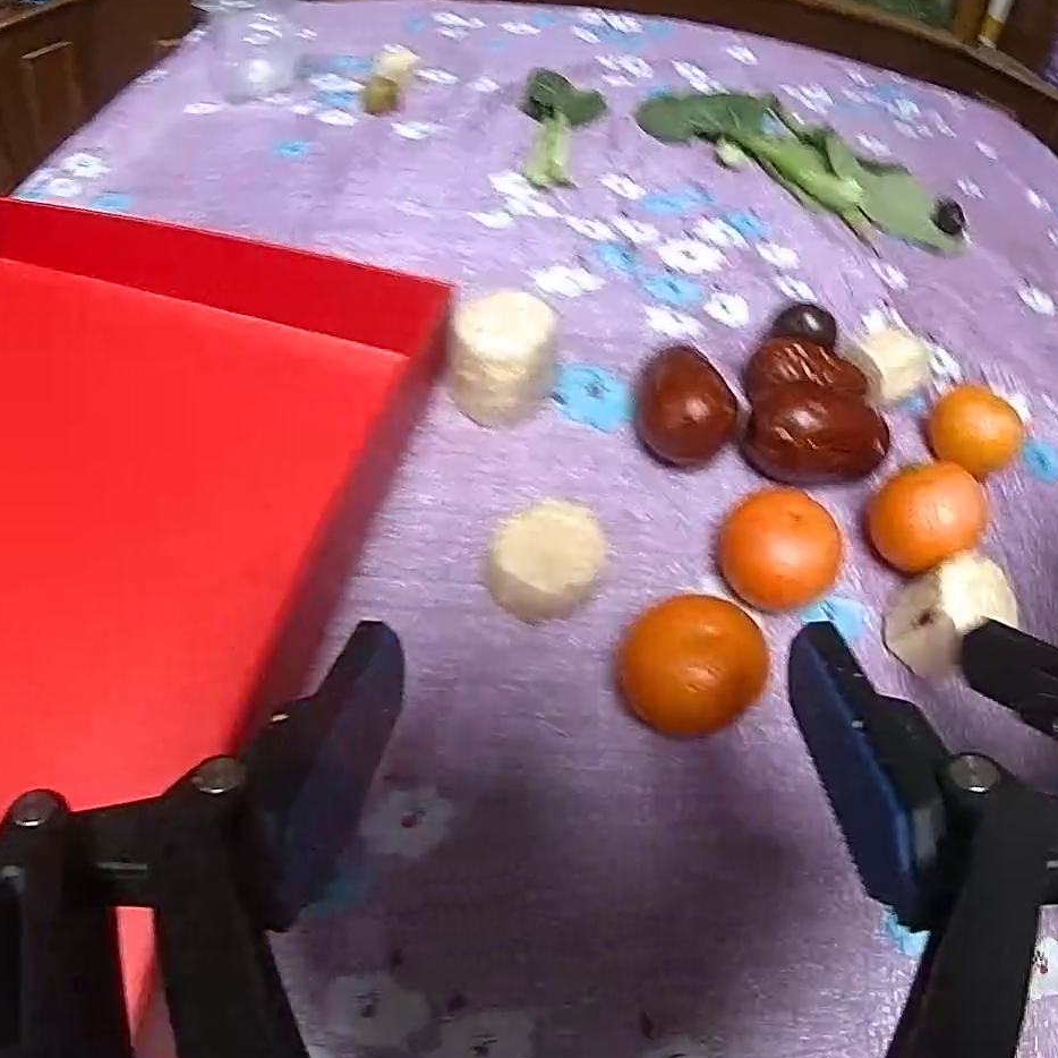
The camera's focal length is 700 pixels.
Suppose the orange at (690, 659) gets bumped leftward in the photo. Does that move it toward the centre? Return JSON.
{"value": "yes"}
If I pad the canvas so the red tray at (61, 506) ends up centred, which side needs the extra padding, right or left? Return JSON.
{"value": "left"}
